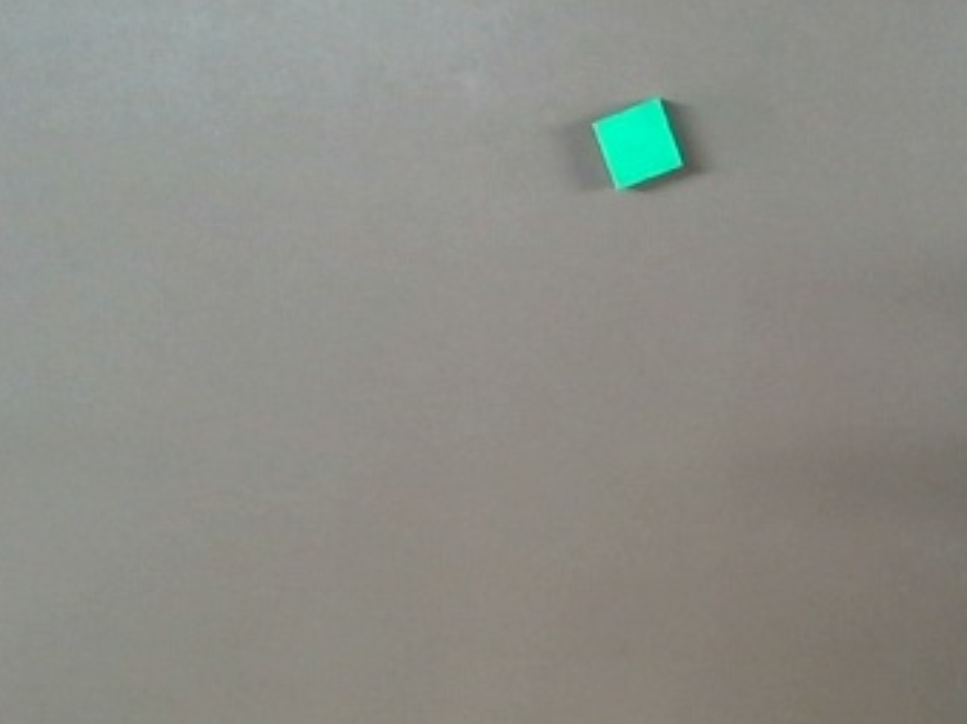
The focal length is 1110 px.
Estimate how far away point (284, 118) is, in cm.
58.2
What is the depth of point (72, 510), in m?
0.657
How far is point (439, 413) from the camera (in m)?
0.623
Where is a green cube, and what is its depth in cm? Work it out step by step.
Position in the image: (639, 147)
Edge pixels: (627, 110), (649, 178)
Apparent size = √((649 − 627)² + (178 − 110)²) = 71 px
True size ≈ 3.4 cm
Depth = focal length × true size ÷ apparent size = 1110 × 3.4 ÷ 71 = 53.2 cm
